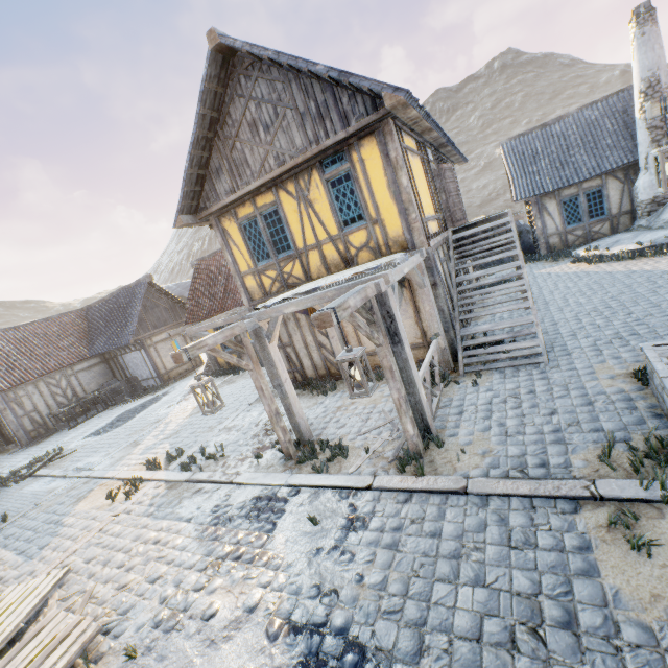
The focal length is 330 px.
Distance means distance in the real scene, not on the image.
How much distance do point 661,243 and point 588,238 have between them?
4606 mm

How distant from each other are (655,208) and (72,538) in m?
21.2

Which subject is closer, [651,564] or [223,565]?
[651,564]

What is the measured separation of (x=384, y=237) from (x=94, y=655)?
8570 mm

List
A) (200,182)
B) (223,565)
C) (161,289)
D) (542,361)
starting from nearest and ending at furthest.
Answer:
1. (223,565)
2. (542,361)
3. (200,182)
4. (161,289)

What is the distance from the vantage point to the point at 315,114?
7.60 m

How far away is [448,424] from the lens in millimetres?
6148

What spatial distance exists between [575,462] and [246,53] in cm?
965

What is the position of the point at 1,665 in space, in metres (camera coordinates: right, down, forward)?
(-4.09, 4.07, 4.11)

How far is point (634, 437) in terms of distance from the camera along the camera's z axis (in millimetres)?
4426

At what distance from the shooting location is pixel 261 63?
7.67m

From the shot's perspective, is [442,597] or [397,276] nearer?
[442,597]

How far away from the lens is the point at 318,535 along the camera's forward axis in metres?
4.69

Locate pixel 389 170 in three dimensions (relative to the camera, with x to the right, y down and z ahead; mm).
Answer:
(1264, -3697, 7559)

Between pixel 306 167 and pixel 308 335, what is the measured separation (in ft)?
15.0

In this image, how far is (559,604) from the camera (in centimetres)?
298

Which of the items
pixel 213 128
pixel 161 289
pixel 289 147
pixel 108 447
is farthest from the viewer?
pixel 161 289

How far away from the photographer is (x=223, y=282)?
51.4 ft

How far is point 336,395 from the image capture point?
9250 millimetres

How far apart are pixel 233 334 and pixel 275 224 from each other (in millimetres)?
4479

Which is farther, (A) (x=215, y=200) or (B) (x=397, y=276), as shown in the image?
(A) (x=215, y=200)

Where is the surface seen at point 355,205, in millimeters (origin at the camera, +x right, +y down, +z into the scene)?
(525, -3160, 8188)

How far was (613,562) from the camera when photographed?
3.15 metres
